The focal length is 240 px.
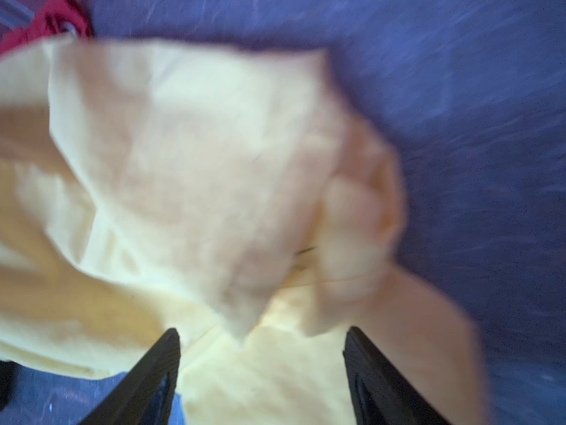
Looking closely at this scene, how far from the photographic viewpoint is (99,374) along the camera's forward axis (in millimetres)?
179

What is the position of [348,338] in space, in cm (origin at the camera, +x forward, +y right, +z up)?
(9.4, 2.4, -4.4)

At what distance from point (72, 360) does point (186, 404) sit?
3.35 inches

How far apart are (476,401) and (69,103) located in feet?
0.87

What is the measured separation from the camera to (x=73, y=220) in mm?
140

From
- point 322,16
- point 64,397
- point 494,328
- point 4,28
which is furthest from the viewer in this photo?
point 4,28

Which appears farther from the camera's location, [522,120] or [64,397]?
[64,397]

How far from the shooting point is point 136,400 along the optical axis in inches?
2.39

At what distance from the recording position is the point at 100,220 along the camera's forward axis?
0.14m

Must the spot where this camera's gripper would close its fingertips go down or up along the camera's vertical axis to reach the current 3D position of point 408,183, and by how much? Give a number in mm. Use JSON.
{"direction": "up", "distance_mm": 64}

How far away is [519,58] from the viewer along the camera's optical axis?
135mm

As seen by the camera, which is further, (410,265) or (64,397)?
(64,397)

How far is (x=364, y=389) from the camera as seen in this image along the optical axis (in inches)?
3.32

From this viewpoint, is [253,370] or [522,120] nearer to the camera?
[522,120]

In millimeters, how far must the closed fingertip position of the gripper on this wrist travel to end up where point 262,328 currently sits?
68

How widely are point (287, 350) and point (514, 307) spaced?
117 millimetres

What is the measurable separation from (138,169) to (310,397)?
164 millimetres

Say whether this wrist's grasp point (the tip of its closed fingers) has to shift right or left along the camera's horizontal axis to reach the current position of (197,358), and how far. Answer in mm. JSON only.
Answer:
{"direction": "left", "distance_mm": 53}

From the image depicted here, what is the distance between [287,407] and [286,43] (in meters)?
0.24

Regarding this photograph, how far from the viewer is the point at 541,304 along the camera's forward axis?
0.12 metres

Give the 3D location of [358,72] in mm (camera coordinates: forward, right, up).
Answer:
(166, 50, 89)

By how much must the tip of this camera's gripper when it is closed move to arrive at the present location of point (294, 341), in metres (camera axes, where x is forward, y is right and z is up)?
(0.058, 0.018, -0.028)

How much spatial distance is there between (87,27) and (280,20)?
0.35 metres

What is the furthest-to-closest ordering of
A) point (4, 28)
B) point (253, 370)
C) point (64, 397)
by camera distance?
point (4, 28) > point (64, 397) > point (253, 370)

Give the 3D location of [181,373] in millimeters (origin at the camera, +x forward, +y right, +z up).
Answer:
(176, -78, -114)

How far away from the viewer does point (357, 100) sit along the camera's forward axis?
0.16m

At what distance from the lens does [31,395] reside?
11.18 inches
